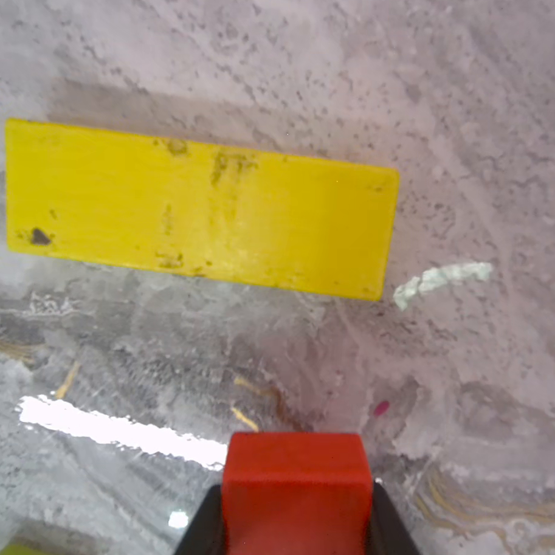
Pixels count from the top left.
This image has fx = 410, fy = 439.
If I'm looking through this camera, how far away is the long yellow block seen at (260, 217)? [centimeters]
Roughly 9.3 centimeters.
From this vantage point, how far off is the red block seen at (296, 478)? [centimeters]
Looks like 8.1 centimeters.
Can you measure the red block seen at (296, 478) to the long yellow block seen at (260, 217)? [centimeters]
Just about 5.1 centimeters.
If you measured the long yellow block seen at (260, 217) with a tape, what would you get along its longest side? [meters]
Maybe 0.088 meters.
